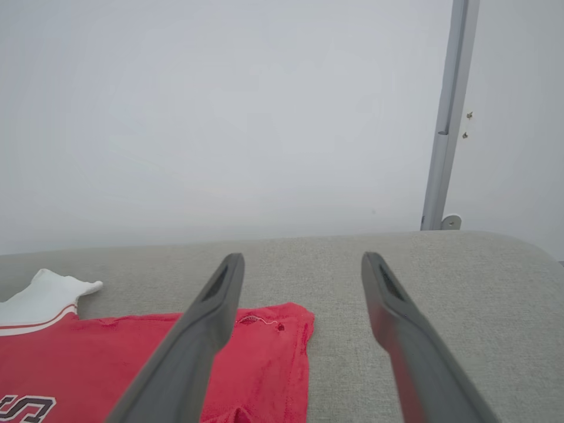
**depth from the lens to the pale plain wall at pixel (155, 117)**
52.3 centimetres

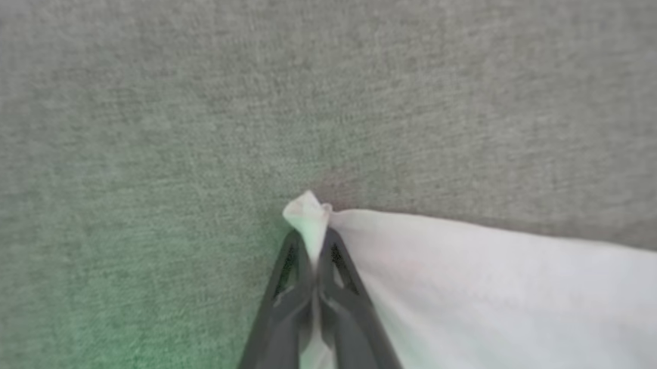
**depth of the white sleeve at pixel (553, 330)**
10.0 centimetres

